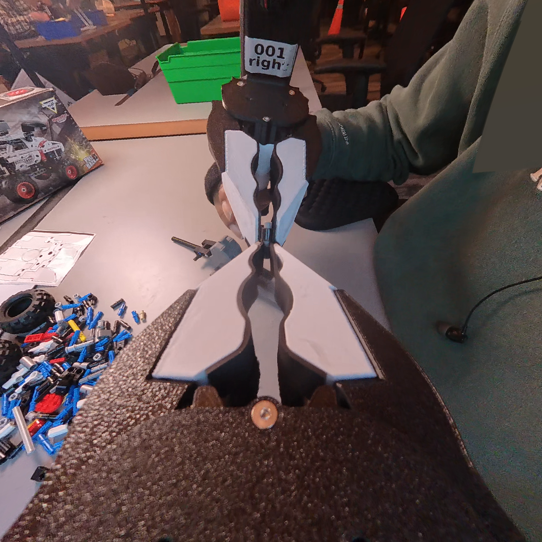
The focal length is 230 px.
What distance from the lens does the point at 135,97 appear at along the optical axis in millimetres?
718

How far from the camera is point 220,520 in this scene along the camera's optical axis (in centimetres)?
3.8

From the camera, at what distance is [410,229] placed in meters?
0.265

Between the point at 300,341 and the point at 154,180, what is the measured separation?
51.7 centimetres

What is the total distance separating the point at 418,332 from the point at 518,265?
9.3 centimetres

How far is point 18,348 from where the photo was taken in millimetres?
255

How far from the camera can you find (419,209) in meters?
0.258

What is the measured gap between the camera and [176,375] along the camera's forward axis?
6.4cm

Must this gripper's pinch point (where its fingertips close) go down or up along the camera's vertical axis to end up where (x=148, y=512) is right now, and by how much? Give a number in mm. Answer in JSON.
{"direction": "down", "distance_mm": 56}

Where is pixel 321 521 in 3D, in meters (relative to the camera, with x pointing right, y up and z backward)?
(0.008, -0.042, -0.038)

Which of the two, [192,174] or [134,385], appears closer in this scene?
[134,385]

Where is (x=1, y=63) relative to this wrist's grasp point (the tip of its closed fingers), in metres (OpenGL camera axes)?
(-2.530, 1.932, -1.985)

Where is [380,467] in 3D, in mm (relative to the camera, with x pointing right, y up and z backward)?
(21, -38, -44)

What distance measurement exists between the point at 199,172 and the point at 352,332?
0.495m

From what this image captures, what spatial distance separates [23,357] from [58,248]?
0.187m

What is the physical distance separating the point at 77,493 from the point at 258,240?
132mm

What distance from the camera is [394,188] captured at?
15.55 inches

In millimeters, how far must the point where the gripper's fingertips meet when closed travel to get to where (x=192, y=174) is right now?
409

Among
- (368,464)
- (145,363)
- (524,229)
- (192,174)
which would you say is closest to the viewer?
(368,464)

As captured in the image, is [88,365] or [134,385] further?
[88,365]

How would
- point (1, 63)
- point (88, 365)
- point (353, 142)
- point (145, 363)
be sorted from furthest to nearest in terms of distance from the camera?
point (1, 63), point (353, 142), point (88, 365), point (145, 363)

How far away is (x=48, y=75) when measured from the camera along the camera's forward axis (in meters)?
2.210

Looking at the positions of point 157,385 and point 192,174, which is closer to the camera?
point 157,385

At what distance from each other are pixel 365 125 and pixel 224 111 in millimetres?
219

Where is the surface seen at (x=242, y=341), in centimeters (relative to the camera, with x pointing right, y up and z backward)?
(-0.9, -2.3, -7.4)

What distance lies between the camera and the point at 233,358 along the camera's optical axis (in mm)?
69

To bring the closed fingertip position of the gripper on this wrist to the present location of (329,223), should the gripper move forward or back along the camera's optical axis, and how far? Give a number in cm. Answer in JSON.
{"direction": "forward", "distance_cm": 19.1}
